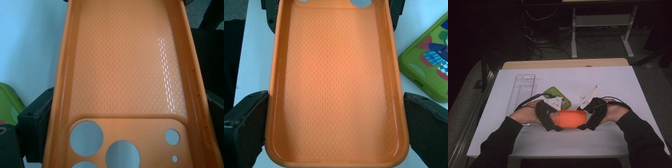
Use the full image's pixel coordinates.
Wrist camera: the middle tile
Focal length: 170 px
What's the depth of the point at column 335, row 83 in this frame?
around 9.6cm
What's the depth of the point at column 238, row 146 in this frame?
around 5.3cm
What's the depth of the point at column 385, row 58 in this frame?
around 10.4cm
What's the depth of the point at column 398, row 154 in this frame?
around 8.2cm
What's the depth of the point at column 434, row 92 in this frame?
around 19.7cm
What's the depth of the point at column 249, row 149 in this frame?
around 6.1cm
